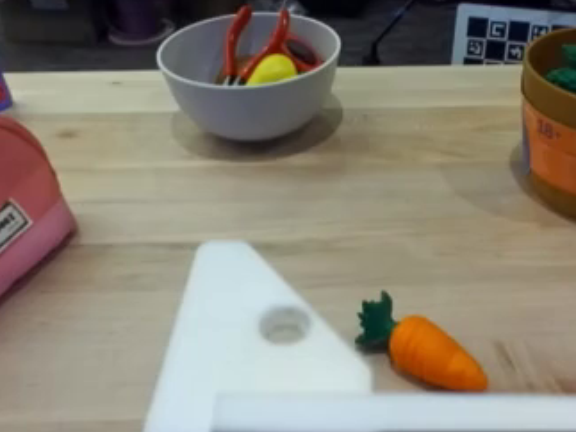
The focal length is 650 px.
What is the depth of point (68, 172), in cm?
52.7
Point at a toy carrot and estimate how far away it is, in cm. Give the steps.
Location: (430, 357)
Edge pixels: (406, 372), (436, 327)
Size in the image = √((436 - 406)² + (372 - 327)²) = 54 px
Physical size ≈ 2.7 cm
Depth = focal length × physical size / size in the image = 650 × 2.7 / 54 = 32.5 cm
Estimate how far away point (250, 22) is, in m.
0.60
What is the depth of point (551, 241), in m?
0.44
